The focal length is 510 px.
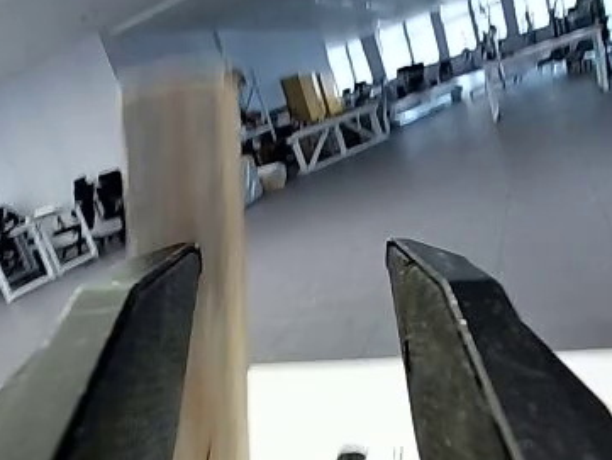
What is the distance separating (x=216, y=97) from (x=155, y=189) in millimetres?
23

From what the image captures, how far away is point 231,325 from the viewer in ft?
0.364

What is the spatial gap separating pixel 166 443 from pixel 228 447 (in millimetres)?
38

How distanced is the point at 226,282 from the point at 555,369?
6.6 centimetres

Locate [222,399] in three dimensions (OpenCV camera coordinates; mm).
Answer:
(-18, 37, 111)

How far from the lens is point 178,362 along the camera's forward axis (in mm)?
86

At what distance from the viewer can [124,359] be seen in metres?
0.063

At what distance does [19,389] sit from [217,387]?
5.7cm

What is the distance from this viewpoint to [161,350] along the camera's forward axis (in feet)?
0.251

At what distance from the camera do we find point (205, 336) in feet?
0.352

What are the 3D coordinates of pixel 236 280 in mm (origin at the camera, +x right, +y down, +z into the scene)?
(-15, 11, 111)

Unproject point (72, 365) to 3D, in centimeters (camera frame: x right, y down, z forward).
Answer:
(-2.7, 1.6, 5.9)

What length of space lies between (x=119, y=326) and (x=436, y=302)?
0.042m

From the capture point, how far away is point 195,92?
103 mm

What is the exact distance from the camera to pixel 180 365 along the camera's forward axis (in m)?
0.087

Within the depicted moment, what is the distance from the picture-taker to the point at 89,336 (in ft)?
0.205

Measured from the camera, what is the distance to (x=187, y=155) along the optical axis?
0.105m
